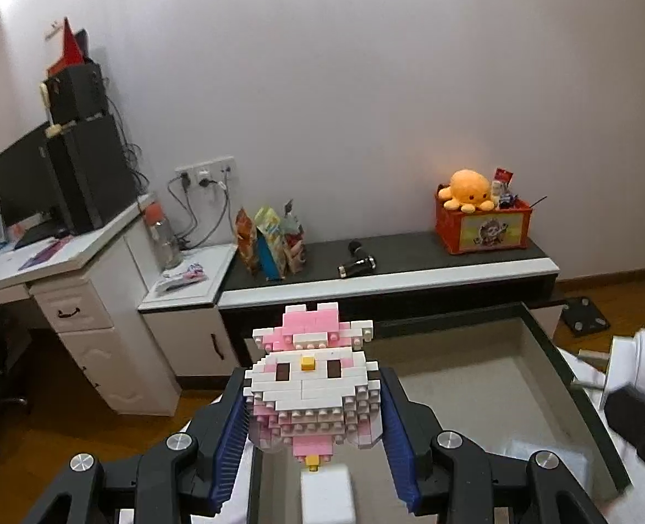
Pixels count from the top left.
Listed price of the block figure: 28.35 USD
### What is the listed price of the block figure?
The listed price of the block figure is 28.35 USD.

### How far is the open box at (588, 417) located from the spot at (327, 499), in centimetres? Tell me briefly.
Roughly 22.6 cm in a straight line.

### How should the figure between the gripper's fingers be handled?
It should be held gently, as its small blocks could come apart if squeezed too hard.

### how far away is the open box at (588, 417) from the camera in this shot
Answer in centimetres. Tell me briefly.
19.5 cm.

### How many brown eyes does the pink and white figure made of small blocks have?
Two brown eyes

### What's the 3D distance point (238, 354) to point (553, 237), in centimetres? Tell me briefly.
That's roughly 147.6 cm.

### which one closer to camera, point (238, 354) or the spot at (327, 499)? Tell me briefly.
Pretty sure it's the spot at (327, 499).

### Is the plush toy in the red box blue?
No, the plush toy is orange.

